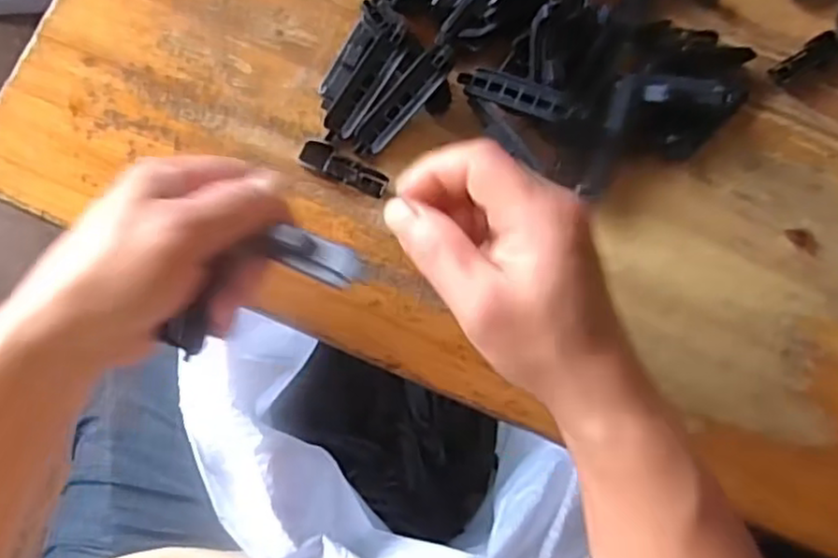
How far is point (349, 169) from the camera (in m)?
0.385
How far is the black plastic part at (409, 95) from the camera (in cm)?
38.1
